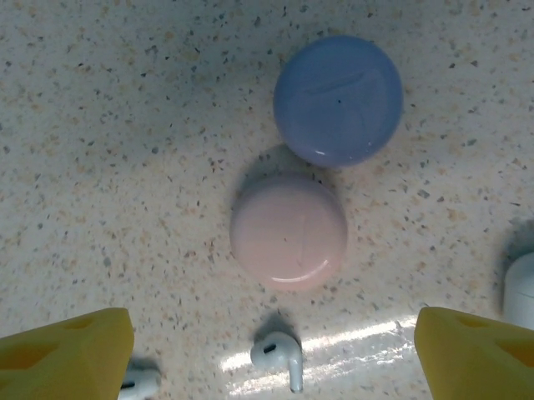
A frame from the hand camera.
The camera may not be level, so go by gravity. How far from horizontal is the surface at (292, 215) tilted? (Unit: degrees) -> 8°
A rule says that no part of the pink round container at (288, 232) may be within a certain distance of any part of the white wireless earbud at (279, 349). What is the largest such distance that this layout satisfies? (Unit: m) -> 0.03 m
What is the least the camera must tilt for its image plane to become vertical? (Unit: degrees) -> 78°
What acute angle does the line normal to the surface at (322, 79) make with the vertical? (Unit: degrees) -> 3°
